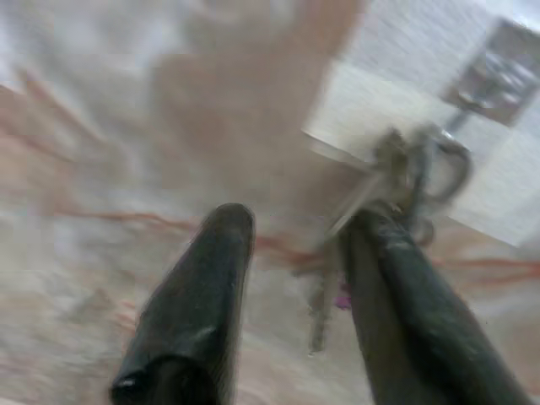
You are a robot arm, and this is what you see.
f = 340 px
Prompt: How far is the spot at (445, 170) from where the picture was taken? Tell me briefly.
Response: Depth: 12.0 centimeters.

Prompt: Estimate the camera's range to the spot at (169, 37). Tell me briefly.
Response: It's roughly 10.6 centimeters from the lens.

Prompt: how far away is the spot at (45, 157) from the camera in this shot
Tell me briefly.
Response: It's roughly 14.9 centimeters from the lens.

